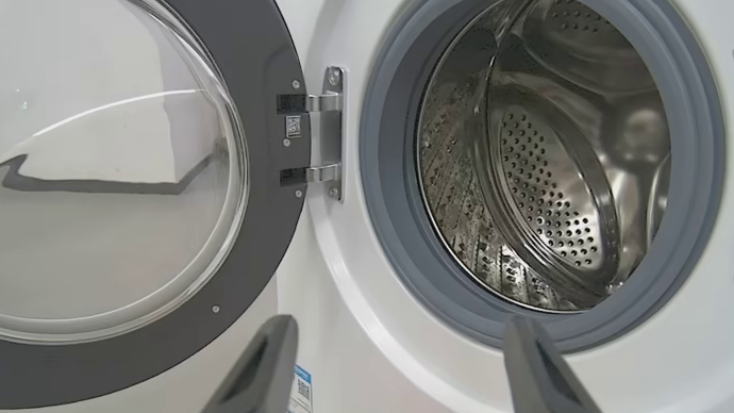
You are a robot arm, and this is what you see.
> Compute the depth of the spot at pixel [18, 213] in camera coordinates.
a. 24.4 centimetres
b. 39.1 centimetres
b
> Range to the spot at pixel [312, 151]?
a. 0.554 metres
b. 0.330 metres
a
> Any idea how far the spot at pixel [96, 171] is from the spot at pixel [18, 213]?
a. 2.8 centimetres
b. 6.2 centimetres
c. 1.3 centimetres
b
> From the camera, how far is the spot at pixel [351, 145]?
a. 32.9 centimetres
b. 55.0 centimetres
b
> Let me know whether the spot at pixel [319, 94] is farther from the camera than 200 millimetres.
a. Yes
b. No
a
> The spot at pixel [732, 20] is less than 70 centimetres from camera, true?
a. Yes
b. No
a
